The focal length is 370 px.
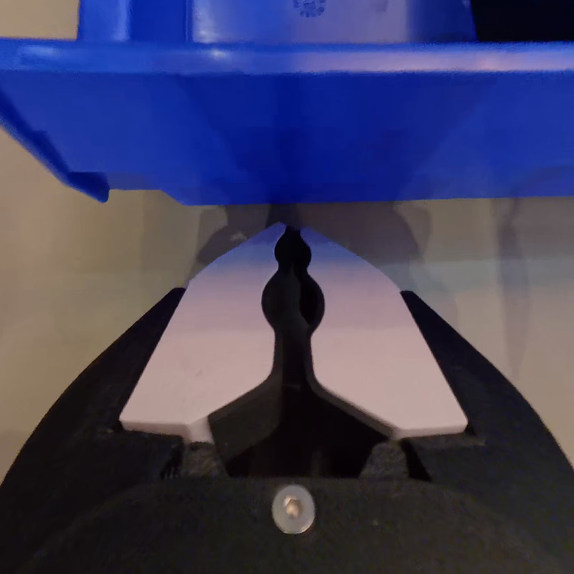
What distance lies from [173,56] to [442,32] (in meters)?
0.162

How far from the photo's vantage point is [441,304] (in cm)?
14.6

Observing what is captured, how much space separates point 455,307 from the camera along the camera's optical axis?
0.480ft

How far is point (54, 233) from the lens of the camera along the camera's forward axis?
0.145m

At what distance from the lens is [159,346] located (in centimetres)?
8.2

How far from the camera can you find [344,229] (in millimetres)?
148

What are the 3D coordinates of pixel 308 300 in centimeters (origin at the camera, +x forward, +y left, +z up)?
(10.6, -0.7, -0.3)

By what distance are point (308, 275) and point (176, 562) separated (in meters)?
0.068

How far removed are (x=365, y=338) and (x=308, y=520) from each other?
1.53 inches

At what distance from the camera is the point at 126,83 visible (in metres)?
0.048

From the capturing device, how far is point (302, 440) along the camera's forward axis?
0.461 feet

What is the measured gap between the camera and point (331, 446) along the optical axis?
14.0cm

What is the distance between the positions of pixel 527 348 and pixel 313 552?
5.24 inches

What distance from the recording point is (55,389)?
140 mm

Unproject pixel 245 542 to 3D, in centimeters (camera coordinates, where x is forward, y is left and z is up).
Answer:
(5.1, 0.5, -3.2)

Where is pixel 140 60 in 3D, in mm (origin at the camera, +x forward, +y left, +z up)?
(45, 19, 30)
